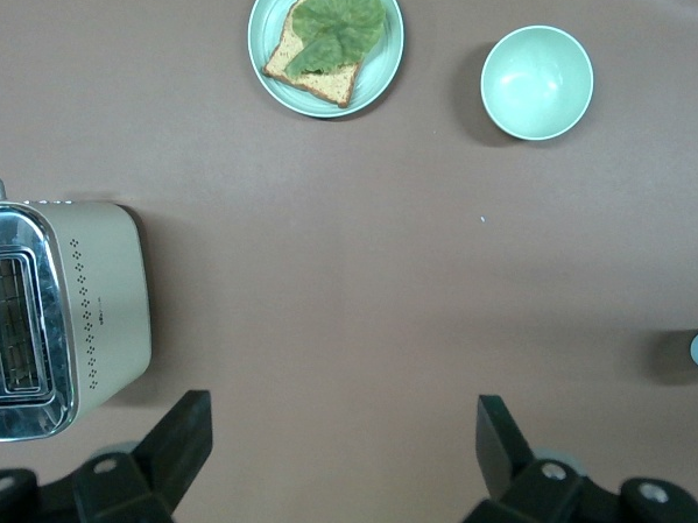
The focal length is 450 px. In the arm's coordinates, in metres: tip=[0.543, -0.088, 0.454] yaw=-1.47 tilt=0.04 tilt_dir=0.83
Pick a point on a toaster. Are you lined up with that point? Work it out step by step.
Toaster: pixel (72, 313)
Spot straight below the gripper: (374, 273)
Offset right in the image: about -0.313 m
Offset up in the image: about -0.019 m
Image right, in the arm's axes = (cos(yaw), sin(yaw)) = (cos(-1.47), sin(-1.47)) = (0.101, -0.995)
Image up, in the arm's axes = (-sin(yaw), cos(yaw)) = (0.995, 0.101)
Move = offset right * image right + offset up * image up = -0.313 * (0.101, -0.995) + (-0.019) * (0.995, 0.101) = (-0.051, 0.310) m
Goal = tip + move = (0.543, -0.088) + (-0.051, 0.310) = (0.492, 0.222) m
Length of the move = sqrt((-0.051)^2 + 0.310^2) = 0.314 m
Lined up (within 0.02 m)? 0.314 >= 0.02, so no
